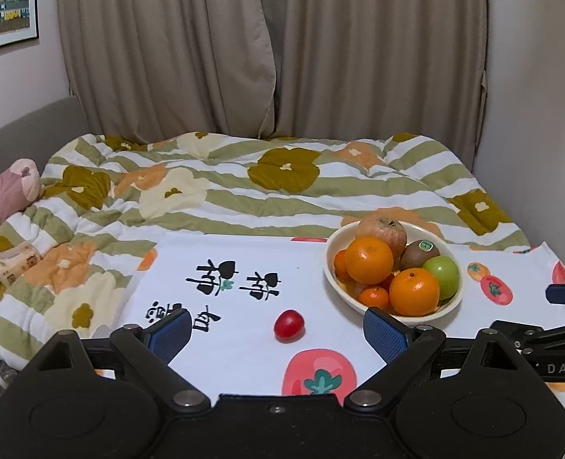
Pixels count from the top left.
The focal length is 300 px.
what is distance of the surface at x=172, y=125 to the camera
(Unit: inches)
55.6
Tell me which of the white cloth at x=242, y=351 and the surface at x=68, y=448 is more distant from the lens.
white cloth at x=242, y=351
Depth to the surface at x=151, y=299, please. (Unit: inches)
14.4
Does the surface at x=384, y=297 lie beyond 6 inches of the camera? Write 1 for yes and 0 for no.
1
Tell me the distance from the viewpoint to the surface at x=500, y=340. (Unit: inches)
3.0
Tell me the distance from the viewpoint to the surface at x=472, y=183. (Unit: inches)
36.8
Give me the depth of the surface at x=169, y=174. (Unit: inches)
40.9
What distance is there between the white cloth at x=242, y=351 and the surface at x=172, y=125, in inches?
55.0
